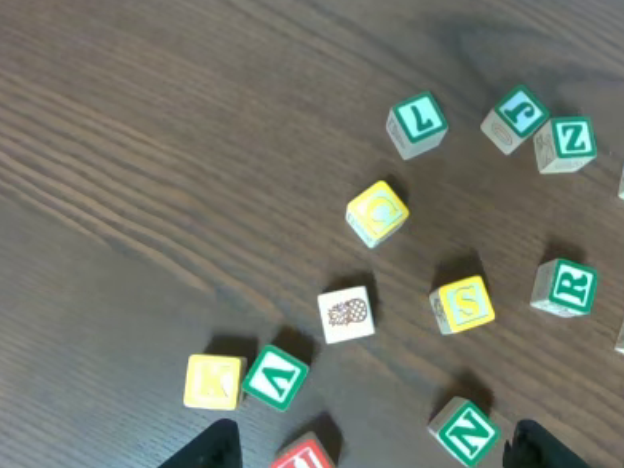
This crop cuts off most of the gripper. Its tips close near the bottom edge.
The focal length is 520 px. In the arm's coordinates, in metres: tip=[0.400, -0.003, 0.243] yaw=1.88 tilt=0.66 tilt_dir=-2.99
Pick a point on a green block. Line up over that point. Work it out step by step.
Green block: at (273, 384)
Spot straight below the gripper: (322, 391)
Offset right in the image ≈ -0.030 m
Offset up in the image ≈ 0.005 m
Image right, in the arm's axes = (cos(yaw), sin(yaw)) = (cos(1.88), sin(1.88)) = (-0.304, 0.953)
Image up, in the arm's axes = (-sin(yaw), cos(yaw)) = (-0.953, -0.304)
Move = offset right * image right + offset up * image up = -0.030 * (-0.304, 0.953) + 0.005 * (-0.953, -0.304) = (0.004, -0.030) m
New position = tip + move = (0.400, -0.003) + (0.004, -0.030) = (0.404, -0.033) m
Distance to move = sqrt(0.004^2 + (-0.030)^2) = 0.030 m
Lined up before moving (within 0.02 m)? 0.030 >= 0.02, so no
